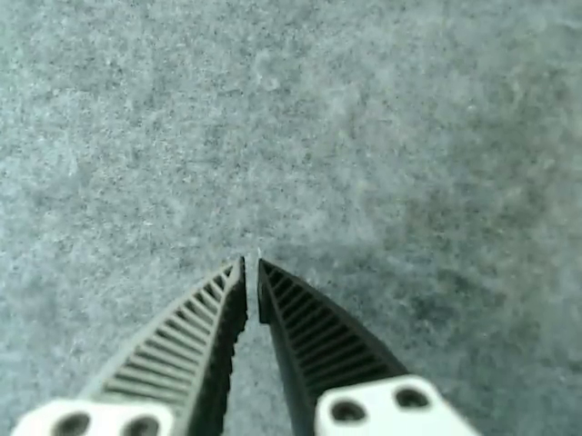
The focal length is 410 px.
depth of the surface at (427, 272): 0.14 m
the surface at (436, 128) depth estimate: 0.15 m
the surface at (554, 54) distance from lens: 0.15 m
